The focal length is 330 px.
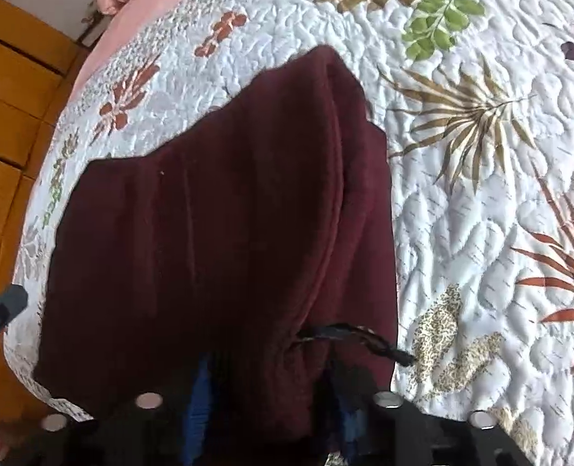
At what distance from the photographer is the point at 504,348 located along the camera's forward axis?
11.6cm

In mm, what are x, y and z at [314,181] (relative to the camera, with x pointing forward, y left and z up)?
(117, -10, 19)

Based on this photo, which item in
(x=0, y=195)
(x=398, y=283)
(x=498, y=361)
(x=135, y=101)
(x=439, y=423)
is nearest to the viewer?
(x=439, y=423)

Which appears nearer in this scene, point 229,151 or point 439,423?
point 439,423

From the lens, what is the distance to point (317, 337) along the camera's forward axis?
109mm

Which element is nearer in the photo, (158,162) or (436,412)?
(436,412)

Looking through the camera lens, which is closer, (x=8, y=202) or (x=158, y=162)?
(x=158, y=162)

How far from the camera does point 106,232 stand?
205mm

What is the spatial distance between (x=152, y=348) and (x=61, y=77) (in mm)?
2354

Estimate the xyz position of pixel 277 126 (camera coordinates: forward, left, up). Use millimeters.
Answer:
(135, 3, 46)

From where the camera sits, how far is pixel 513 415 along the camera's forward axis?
0.101 meters

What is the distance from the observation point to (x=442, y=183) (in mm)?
157

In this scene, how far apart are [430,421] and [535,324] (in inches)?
3.43

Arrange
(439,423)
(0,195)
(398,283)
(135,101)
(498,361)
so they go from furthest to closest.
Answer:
(0,195) → (135,101) → (398,283) → (498,361) → (439,423)

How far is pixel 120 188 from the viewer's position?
0.217 m

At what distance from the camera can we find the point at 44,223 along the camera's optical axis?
47.2cm

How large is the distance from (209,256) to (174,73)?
31.4 centimetres

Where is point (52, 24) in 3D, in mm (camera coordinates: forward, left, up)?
(1524, 1639, 1568)

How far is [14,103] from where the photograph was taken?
1.321m

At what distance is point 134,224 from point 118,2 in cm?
132.7

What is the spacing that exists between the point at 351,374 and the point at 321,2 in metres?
0.314

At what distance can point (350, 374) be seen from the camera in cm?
9.0

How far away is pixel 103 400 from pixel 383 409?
178 millimetres
